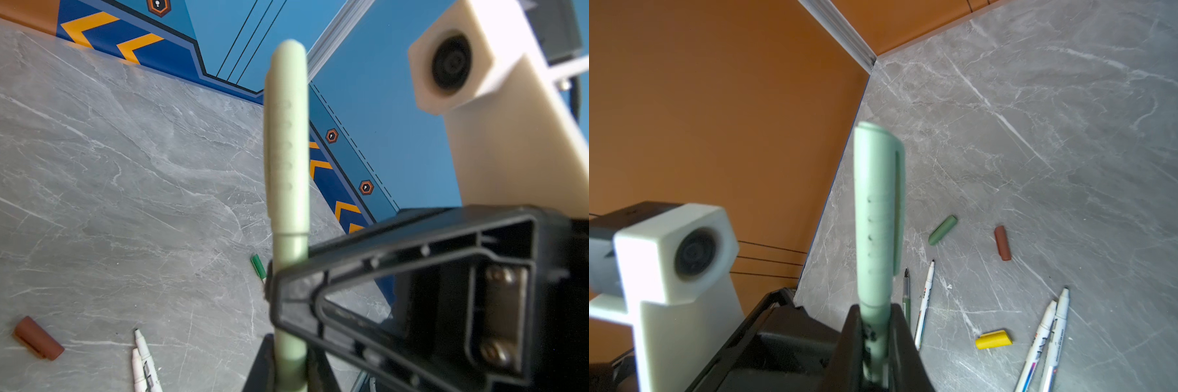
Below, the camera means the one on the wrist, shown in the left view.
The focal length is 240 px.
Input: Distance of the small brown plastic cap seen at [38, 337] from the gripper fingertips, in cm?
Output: 25.2 centimeters
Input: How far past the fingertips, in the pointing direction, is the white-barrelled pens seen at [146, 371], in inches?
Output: 3.6 inches
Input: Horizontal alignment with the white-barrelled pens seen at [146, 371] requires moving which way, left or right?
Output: Left
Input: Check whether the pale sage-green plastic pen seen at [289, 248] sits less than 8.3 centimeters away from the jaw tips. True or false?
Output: True
